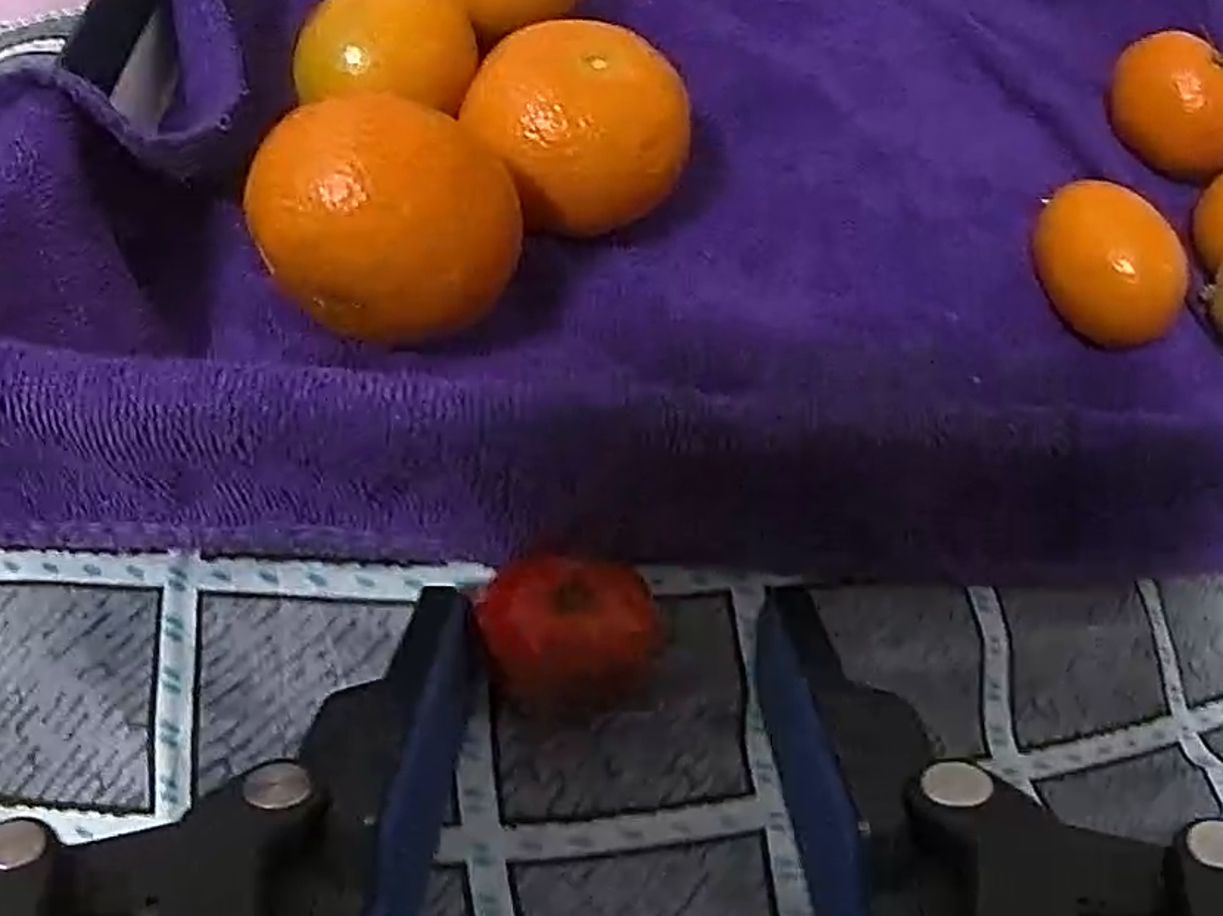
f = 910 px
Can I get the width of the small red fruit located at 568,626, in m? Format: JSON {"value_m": 0.023}
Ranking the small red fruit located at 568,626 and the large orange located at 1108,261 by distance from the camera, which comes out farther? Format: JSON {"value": "large orange"}
